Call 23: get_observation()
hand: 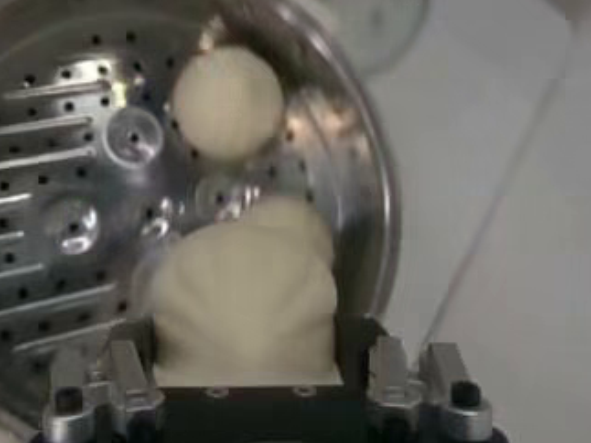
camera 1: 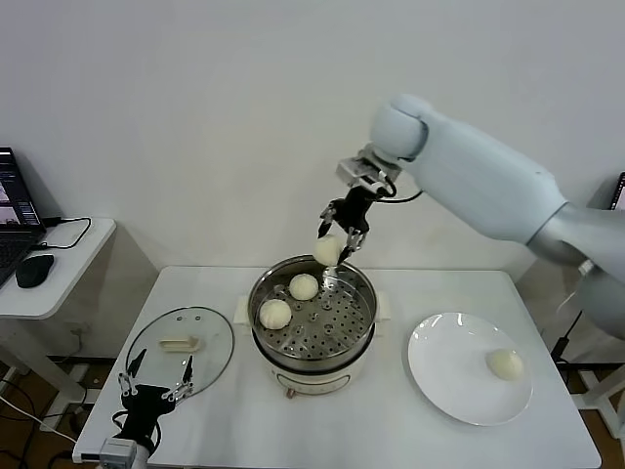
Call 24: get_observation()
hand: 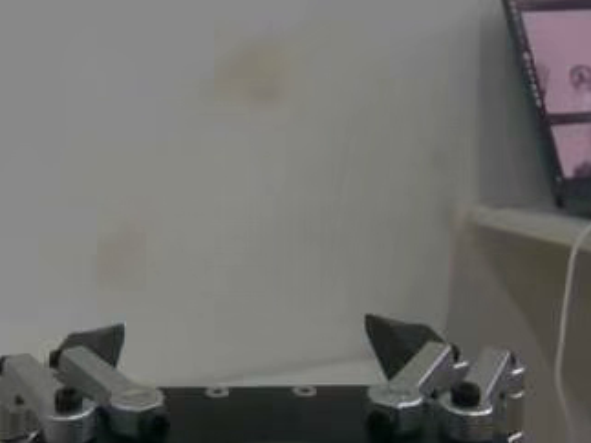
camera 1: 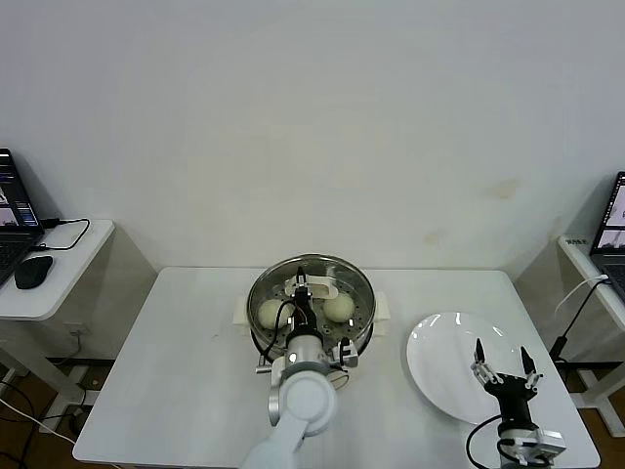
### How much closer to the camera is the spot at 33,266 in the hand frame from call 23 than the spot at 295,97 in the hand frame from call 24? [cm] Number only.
27.3

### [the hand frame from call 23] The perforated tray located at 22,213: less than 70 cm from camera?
yes

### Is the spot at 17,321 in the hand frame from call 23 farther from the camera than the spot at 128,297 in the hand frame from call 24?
no

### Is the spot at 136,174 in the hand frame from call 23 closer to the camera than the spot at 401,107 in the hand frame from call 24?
yes

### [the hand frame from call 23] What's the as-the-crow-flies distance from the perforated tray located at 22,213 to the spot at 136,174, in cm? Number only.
7.9

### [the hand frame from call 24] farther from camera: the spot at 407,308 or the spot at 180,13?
spot at 407,308

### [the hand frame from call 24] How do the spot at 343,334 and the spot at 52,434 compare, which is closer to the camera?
spot at 52,434

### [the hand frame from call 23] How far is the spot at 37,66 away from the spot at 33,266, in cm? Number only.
13.5

